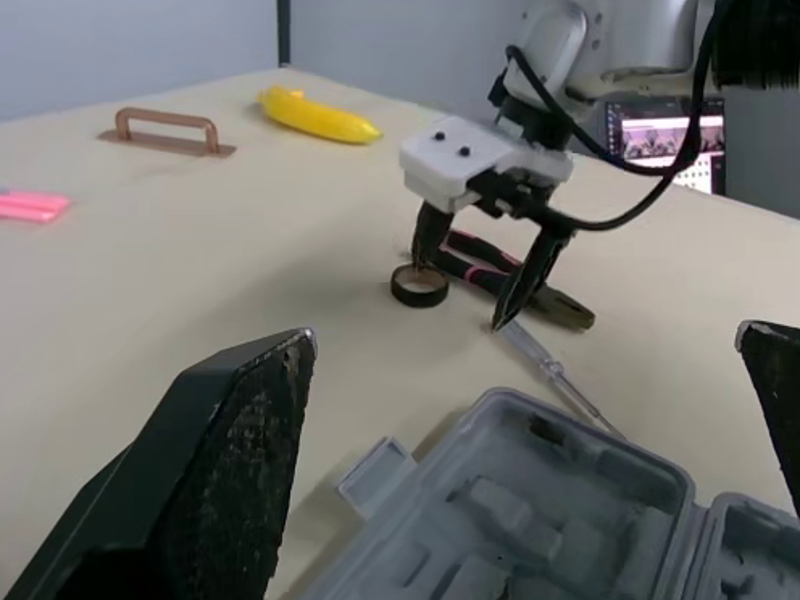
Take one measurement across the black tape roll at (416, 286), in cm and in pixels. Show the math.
True span ~ 4.1 cm
Opposite edges: (391, 286), (449, 286)
Apparent span = 449 - 391 = 58 px
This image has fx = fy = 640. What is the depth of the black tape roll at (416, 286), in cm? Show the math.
Distance from the camera = focal length * true span / apparent span = 640 * 4.1 / 58 = 45.2 cm
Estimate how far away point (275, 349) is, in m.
0.087
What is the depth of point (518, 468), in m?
0.321
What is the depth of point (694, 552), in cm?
28.0
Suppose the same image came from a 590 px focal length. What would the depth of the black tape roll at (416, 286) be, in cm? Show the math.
Distance from the camera = focal length * true span / apparent span = 590 * 4.1 / 58 = 41.7 cm
